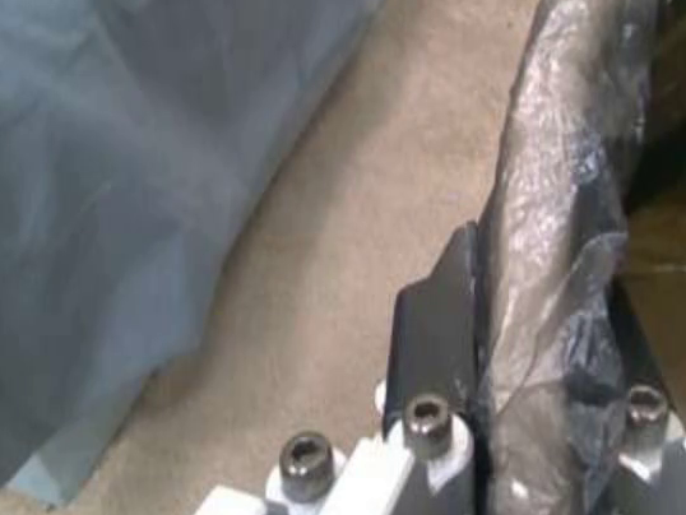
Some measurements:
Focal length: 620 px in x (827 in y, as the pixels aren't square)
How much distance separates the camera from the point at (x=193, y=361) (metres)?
0.584 metres.

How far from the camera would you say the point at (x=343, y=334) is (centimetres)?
58.6 centimetres.

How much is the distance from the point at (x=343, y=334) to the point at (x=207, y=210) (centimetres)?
19.1 centimetres.

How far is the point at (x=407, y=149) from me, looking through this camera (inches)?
28.6 inches.

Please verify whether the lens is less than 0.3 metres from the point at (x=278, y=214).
No.

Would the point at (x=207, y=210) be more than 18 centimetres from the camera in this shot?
Yes.

